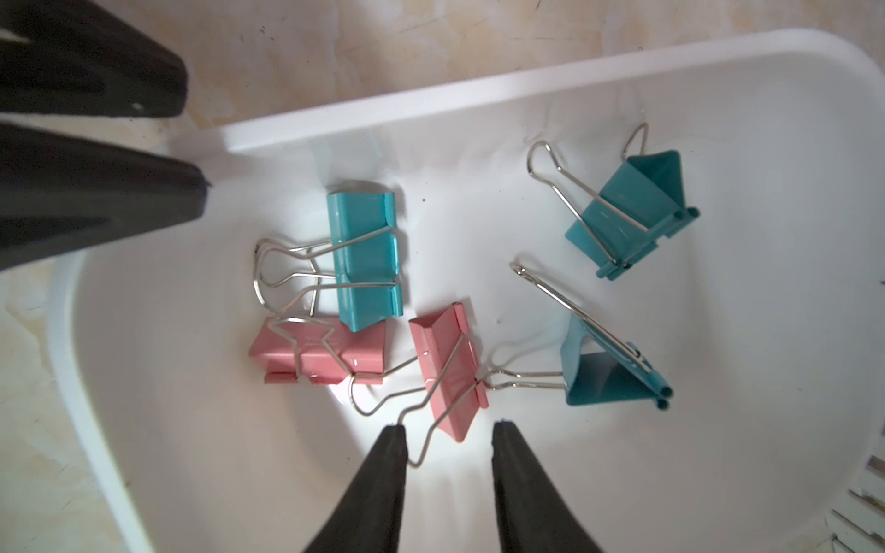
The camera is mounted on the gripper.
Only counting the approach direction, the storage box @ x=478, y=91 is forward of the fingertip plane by 2.7 centimetres.
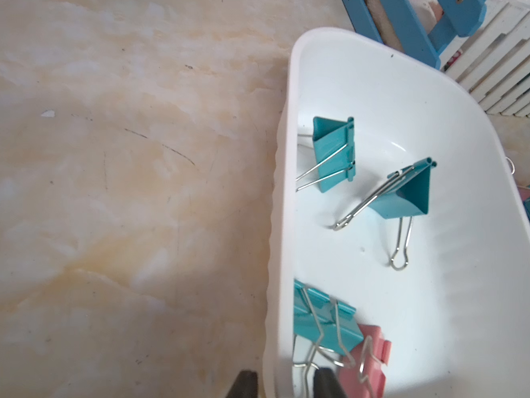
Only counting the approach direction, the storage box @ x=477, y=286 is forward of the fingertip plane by 8.8 centimetres.
